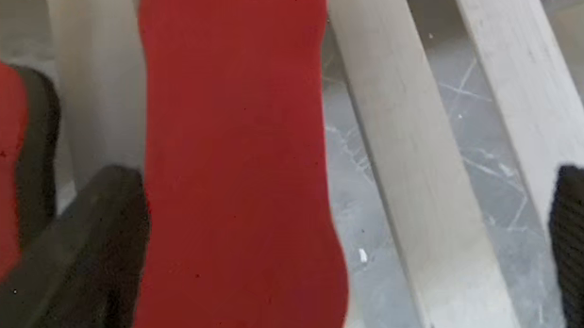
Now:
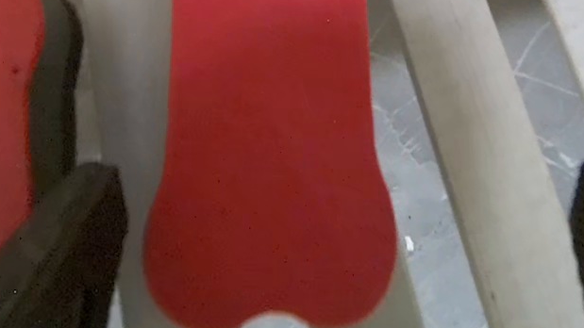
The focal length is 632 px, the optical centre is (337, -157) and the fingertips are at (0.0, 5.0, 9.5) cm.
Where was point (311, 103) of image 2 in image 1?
[273, 173]
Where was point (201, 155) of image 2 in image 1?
[175, 224]
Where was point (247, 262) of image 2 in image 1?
[217, 319]
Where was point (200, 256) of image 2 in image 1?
[176, 317]
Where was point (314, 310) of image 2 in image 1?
out of view
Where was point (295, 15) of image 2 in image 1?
[259, 94]
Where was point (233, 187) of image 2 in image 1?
[204, 252]
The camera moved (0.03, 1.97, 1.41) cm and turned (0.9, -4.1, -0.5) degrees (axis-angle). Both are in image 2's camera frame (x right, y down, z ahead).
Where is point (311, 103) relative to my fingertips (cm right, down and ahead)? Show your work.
In image 1: (273, 173)
Lens distortion: small, but non-square pixels can throw off triangulation
Estimated depth ~ 10.5 cm
Right of the camera ~ -0.4 cm
Down from the camera ~ 4.1 cm
Offset = (right, down, depth) - fingertips = (-0.4, 4.1, 10.5) - (0.0, 5.0, 9.5) = (-0.4, -0.9, 1.0) cm
Is that point where the fingertips would close? maybe
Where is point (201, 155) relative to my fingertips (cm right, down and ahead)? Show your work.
In image 1: (175, 224)
Lens distortion: small, but non-square pixels can throw off triangulation
Estimated depth ~ 10.3 cm
Right of the camera ~ -2.2 cm
Down from the camera ~ 4.8 cm
Offset = (right, down, depth) - fingertips = (-2.2, 4.8, 10.3) - (0.0, 5.0, 9.5) = (-2.2, -0.2, 0.8) cm
Is that point where the fingertips would close? maybe
